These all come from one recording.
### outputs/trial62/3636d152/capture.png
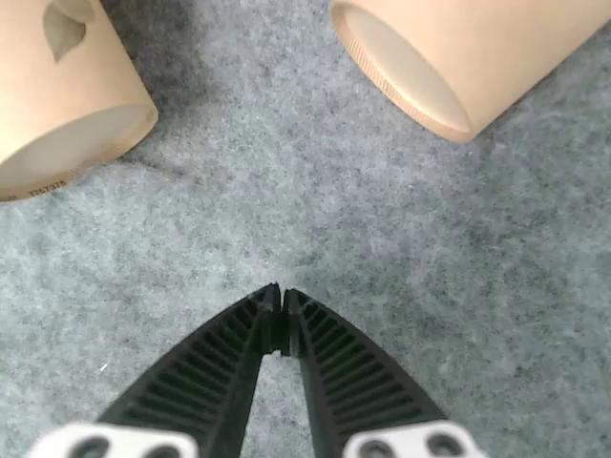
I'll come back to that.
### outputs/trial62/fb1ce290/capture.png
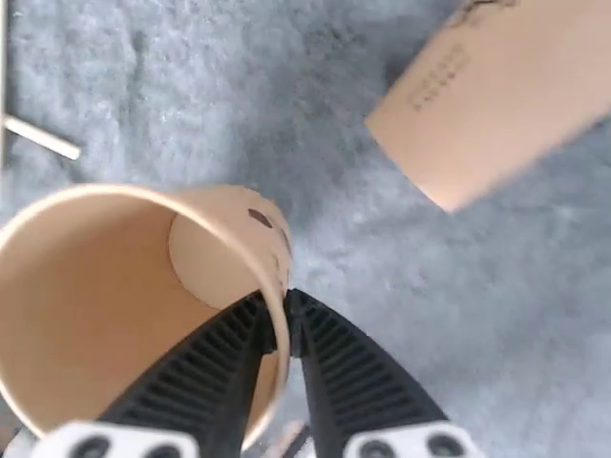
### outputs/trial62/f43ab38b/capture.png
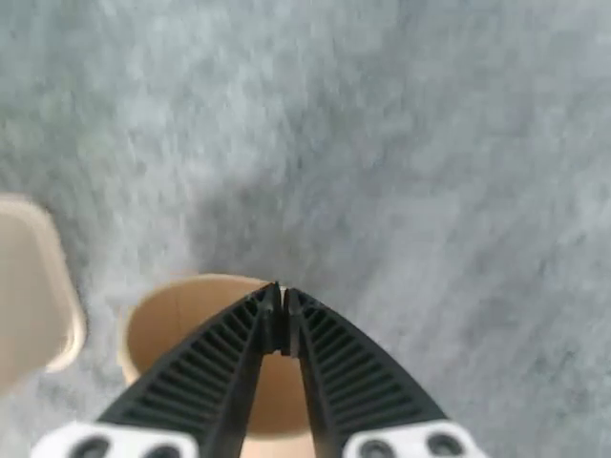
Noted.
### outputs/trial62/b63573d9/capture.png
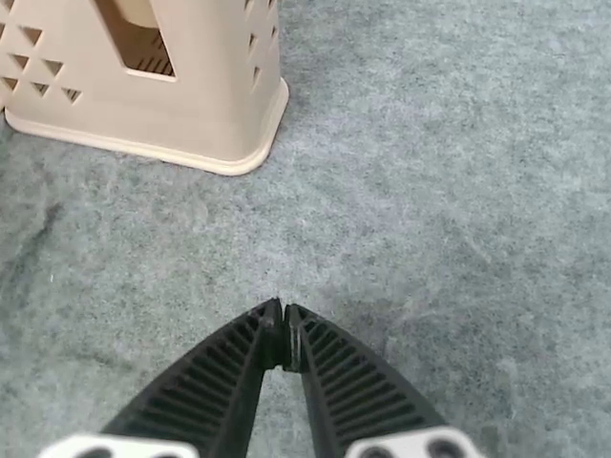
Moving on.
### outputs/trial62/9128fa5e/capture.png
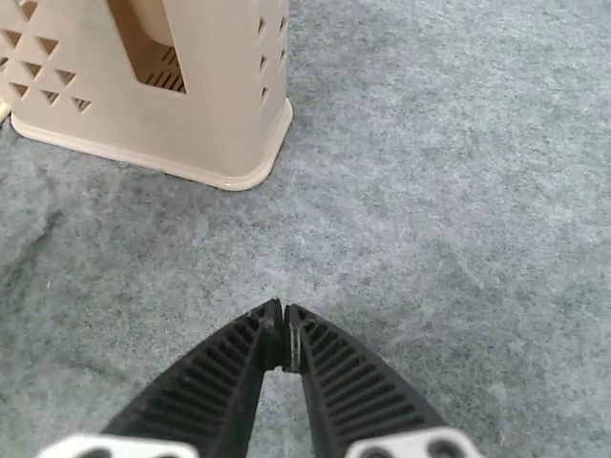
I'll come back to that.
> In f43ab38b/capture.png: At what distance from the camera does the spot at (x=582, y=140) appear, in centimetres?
I'd say 15.0 centimetres.
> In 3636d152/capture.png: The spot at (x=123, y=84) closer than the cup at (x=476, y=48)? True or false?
False.
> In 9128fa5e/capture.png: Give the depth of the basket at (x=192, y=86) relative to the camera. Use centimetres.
I'd say 16.3 centimetres.
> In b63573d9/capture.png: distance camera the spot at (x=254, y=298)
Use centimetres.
Its depth is about 17.9 centimetres.
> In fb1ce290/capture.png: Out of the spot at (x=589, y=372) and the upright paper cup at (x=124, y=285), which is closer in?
The nearer one is the upright paper cup at (x=124, y=285).
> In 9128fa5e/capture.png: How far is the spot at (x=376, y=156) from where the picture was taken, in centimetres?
About 22.5 centimetres.
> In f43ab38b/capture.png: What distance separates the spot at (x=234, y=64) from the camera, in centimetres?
Around 15.8 centimetres.
